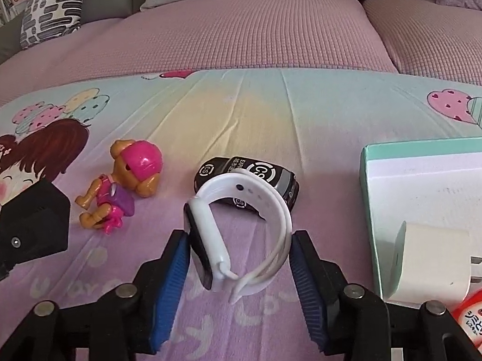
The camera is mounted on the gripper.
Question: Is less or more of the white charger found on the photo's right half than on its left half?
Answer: More

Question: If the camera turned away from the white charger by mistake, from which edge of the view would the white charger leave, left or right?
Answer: Right

